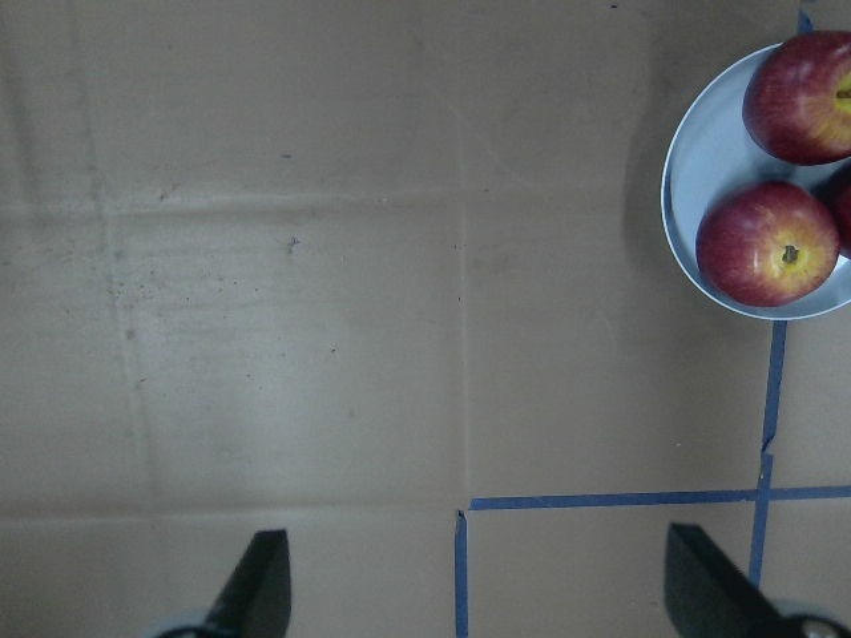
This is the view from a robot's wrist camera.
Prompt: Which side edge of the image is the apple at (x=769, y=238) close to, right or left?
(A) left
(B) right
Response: (B) right

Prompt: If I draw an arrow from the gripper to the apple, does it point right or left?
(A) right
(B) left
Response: (A) right

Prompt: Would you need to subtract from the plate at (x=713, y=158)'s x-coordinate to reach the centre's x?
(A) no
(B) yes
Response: (B) yes

